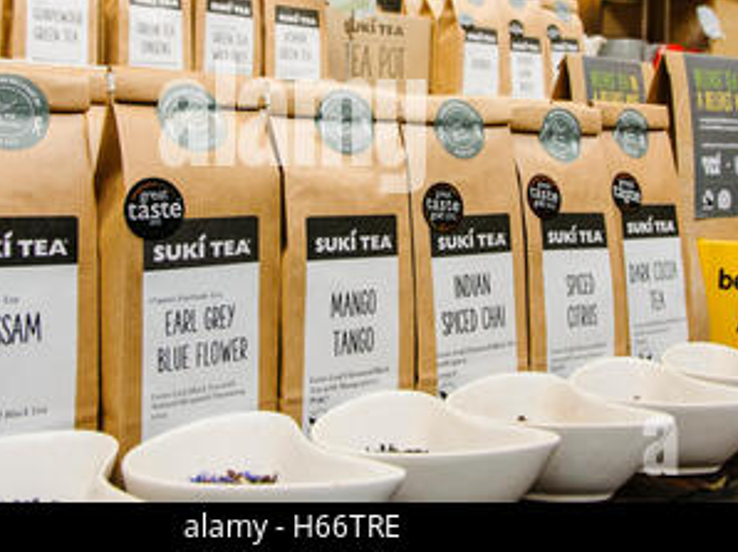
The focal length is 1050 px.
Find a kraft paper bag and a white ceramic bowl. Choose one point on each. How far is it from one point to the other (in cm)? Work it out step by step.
Kraft paper bag: pixel (189, 253), depth ≈ 58.7 cm
White ceramic bowl: pixel (251, 456), depth ≈ 56.5 cm
Difference in the image plane ≈ 11.3 cm
Depth difference = 58.7 - 56.5 = 2.2 cm
Total distance = sqrt(difference in the image plane^2 + depth difference^2) = sqrt(11.3^2 + 2.2^2) = 11.5 cm
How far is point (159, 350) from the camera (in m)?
0.573
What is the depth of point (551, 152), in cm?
72.7
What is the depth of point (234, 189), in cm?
60.6
